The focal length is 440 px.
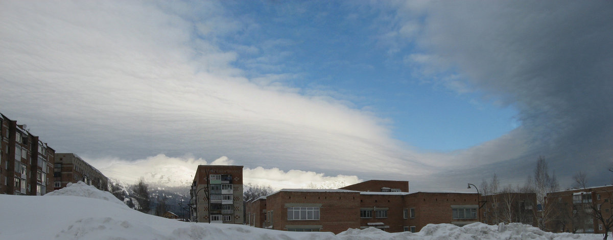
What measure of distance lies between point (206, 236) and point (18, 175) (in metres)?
75.5

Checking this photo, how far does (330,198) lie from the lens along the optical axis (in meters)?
57.5

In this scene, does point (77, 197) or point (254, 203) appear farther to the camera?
point (254, 203)

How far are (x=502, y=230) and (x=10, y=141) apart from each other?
7895cm

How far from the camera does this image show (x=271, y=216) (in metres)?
60.3

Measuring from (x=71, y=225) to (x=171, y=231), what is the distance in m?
3.52

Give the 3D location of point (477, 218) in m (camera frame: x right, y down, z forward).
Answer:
(23.95, 13.89, 62.34)

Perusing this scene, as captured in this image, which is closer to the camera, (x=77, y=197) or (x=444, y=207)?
(x=77, y=197)

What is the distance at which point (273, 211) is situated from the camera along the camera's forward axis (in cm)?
5909

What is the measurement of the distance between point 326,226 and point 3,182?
2084 inches

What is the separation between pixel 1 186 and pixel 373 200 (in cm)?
5718

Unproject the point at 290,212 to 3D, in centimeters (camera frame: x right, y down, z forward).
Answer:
(-194, 1148, 5525)

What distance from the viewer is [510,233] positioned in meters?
26.9

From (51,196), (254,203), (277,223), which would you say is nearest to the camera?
(51,196)

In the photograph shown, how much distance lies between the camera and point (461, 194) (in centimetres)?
6231

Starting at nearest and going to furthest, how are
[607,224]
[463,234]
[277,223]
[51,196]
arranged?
[51,196], [463,234], [607,224], [277,223]

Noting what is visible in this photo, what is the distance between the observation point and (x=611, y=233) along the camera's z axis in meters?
45.1

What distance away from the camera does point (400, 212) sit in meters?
64.1

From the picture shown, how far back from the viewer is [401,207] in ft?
211

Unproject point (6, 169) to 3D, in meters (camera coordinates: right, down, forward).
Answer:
(-49.51, 8.26, 73.38)

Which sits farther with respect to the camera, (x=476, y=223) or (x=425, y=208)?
(x=425, y=208)

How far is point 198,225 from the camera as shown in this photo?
1833 centimetres

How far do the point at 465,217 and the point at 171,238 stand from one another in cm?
5415
